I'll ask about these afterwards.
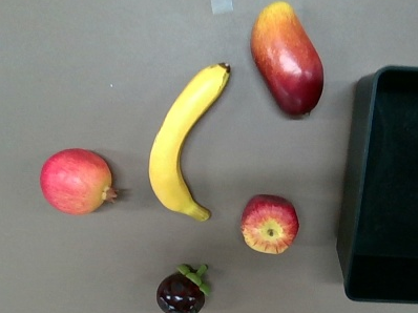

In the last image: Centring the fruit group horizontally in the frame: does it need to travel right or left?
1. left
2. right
1
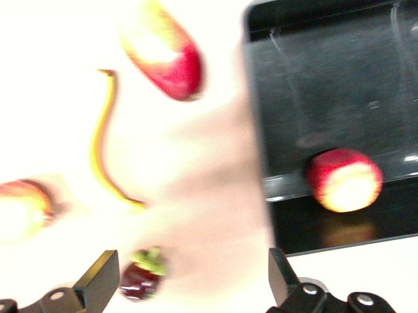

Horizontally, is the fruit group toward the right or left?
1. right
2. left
2
